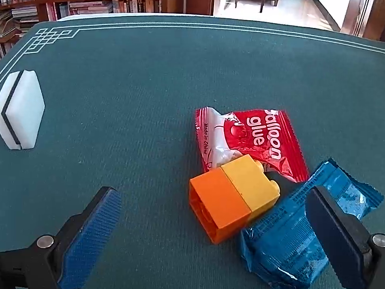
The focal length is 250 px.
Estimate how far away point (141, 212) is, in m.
0.143
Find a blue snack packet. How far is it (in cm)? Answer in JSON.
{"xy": [288, 243], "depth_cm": 11.5}
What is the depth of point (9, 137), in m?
0.150
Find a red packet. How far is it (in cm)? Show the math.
Location: (249, 142)
Edge pixels: (197, 142), (300, 146)
Span in the image = √((300 − 197)² + (146 − 142)²) = 103 px
True span ≈ 6.9 cm
Depth = focal length × true span / span in the image = 250 × 6.9 / 103 = 16.7 cm
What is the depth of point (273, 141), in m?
0.155
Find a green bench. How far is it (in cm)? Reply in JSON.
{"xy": [254, 77], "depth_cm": 25.0}
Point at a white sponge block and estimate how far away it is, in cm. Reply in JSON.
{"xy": [18, 116], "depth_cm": 14.3}
